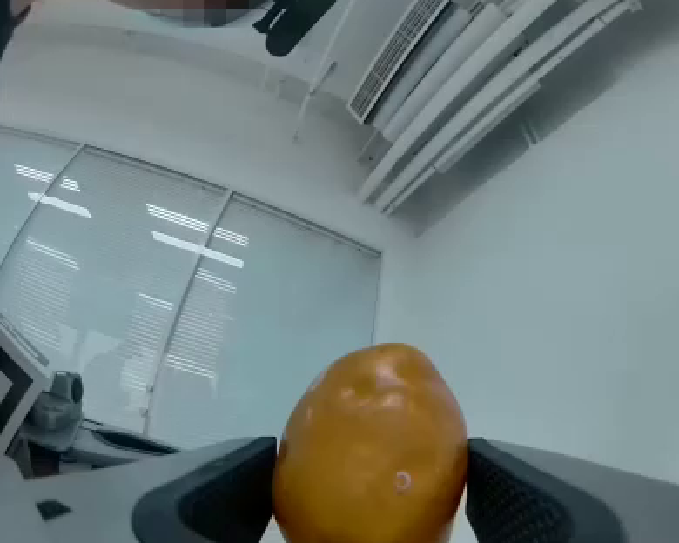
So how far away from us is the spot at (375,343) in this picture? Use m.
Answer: 1.63 m
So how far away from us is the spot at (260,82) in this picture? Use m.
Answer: 2.31 m
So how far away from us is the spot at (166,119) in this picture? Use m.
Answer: 1.73 m
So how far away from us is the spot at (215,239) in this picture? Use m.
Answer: 1.52 m
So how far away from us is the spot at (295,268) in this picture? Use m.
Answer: 1.67 m
